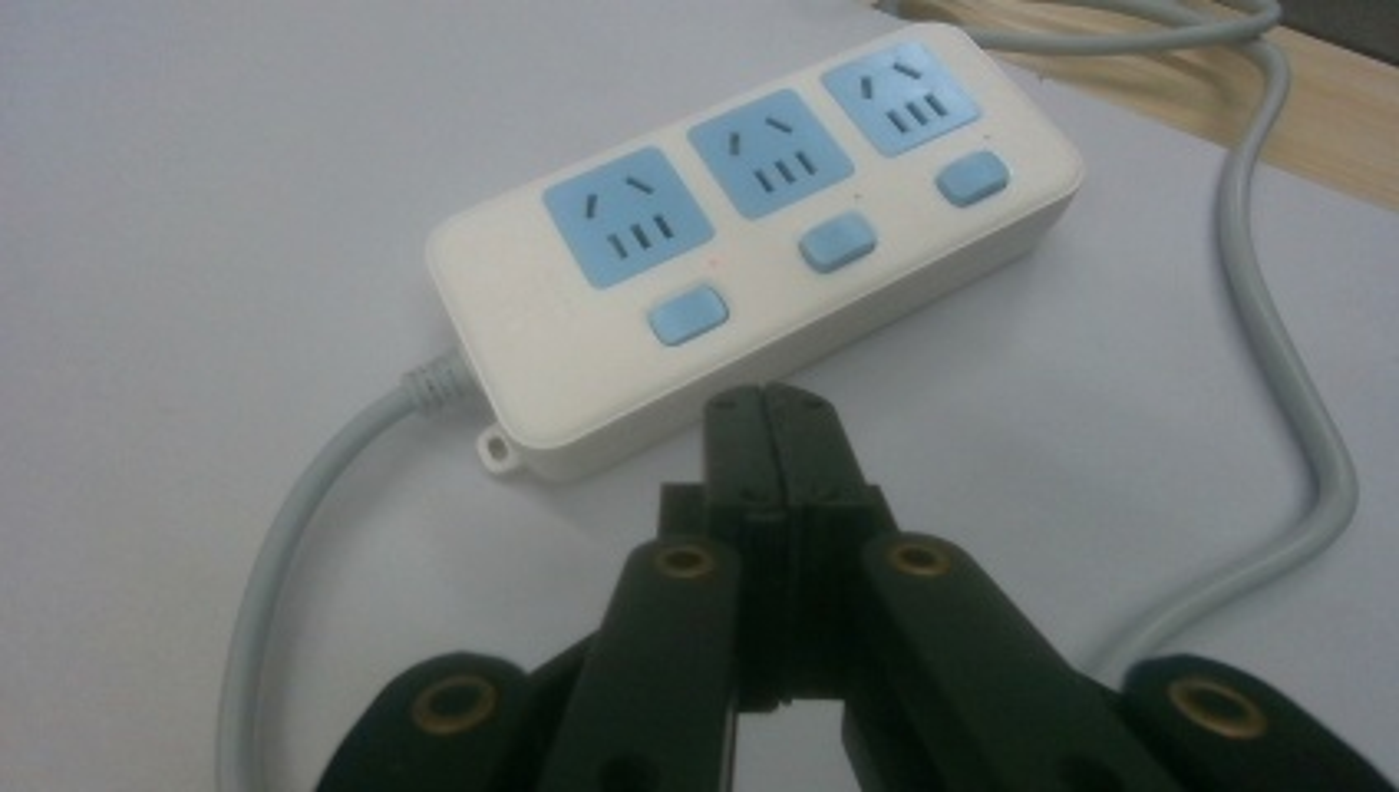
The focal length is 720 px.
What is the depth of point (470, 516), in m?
0.181
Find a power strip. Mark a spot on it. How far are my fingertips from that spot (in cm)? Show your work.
Where the fingertips would meet: pixel (755, 437), depth ≈ 11.2 cm
Power strip: pixel (671, 272), depth ≈ 17.5 cm
Forward = object depth - fingertip depth = 17.5 - 11.2 = 6.3 cm
Right of the fingertips ≈ -1.5 cm
Down from the fingertips ≈ -3.7 cm
Distance = √(forward² + right² + down²) = √(6.3² + (-1.5)² + (-3.7)²) = 7.5 cm
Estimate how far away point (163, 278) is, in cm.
20.7
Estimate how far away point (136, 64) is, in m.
0.239
